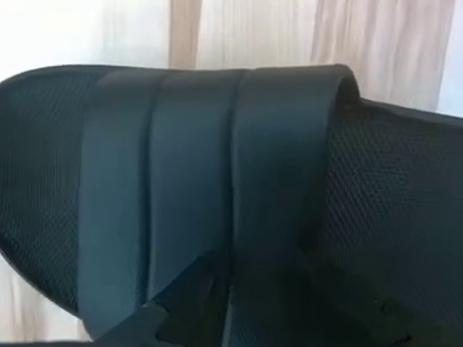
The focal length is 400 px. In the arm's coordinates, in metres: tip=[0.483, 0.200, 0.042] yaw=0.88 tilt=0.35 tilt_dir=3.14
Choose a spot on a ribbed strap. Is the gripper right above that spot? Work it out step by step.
Ribbed strap: pixel (194, 179)
Going straight down, the gripper lands at: (257, 261)
Offset right in the picture ≈ -0.018 m
Offset up in the picture ≈ 0.023 m
Picture right, in the arm's axes = (cos(yaw), sin(yaw)) = (cos(0.88), sin(0.88)) = (0.637, 0.771)
Picture up, in the arm's axes = (-sin(yaw), cos(yaw)) = (-0.771, 0.637)
Move = offset right × picture right + offset up × picture up = -0.018 × (0.637, 0.771) + 0.023 × (-0.771, 0.637) = (-0.029, 0.001) m
New position = tip + move = (0.483, 0.200) + (-0.029, 0.001) = (0.454, 0.201) m
Distance to move = √((-0.029)² + 0.001²) = 0.029 m
Lined up (within 0.02 m)? 0.029 ≥ 0.02, so no
